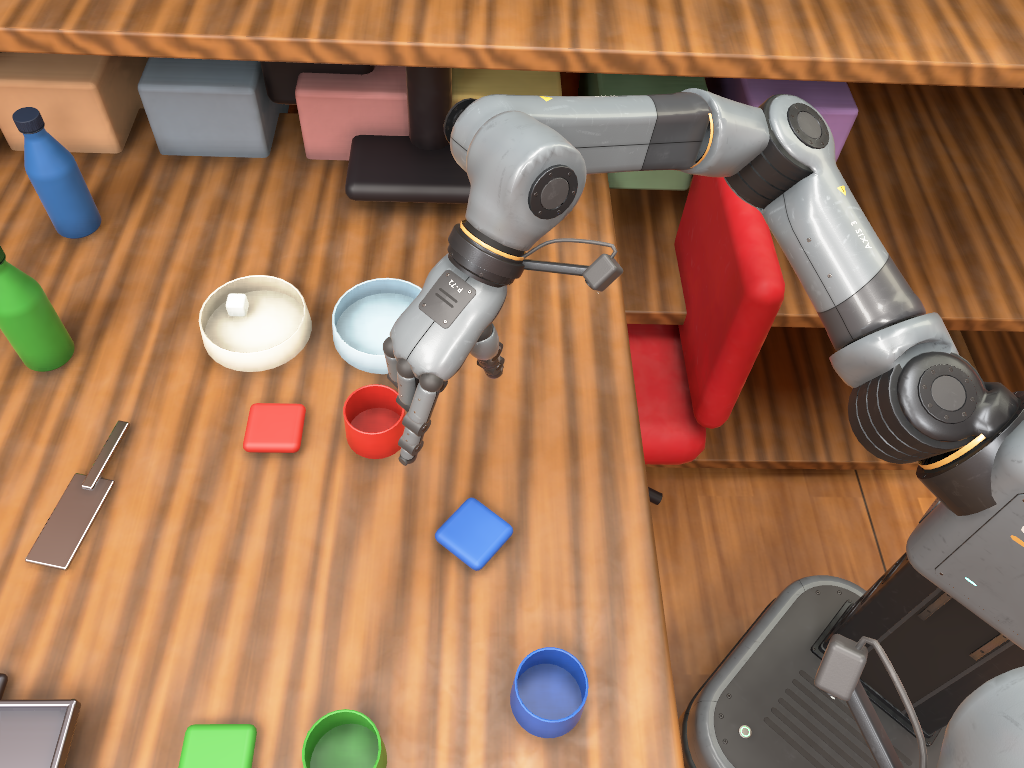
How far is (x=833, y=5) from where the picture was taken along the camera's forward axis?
3.804ft

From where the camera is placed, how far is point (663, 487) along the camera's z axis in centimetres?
194.3

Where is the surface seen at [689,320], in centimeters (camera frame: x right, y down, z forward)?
(30.9, -11.0, 146.3)

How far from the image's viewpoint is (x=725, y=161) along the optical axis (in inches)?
31.69

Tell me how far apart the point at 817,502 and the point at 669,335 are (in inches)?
26.35

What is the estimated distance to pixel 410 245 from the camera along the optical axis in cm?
129.9

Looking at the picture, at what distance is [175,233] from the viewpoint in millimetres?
1287

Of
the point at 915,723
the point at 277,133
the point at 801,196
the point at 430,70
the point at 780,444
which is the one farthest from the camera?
the point at 780,444

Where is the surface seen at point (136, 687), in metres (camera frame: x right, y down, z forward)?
(-0.398, 0.322, 0.891)

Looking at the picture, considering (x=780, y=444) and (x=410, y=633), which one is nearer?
(x=410, y=633)

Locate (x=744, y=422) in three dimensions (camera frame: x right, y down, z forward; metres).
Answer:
(0.541, 0.090, 1.959)

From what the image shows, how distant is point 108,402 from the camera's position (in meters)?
1.100

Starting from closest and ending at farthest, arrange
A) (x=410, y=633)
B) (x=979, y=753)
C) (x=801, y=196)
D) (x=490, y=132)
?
(x=979, y=753) < (x=490, y=132) < (x=801, y=196) < (x=410, y=633)

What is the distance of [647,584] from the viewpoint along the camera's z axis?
0.990 metres

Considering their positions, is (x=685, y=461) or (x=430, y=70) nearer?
(x=430, y=70)

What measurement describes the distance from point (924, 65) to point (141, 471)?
1.124 m

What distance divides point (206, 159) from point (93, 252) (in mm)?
252

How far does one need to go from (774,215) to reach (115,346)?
2.864ft

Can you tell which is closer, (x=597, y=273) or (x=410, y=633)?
(x=597, y=273)

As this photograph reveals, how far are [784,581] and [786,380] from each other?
493 millimetres

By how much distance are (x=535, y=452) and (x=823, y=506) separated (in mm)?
1106

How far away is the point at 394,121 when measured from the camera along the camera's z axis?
134.7 centimetres

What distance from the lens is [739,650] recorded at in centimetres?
147.7
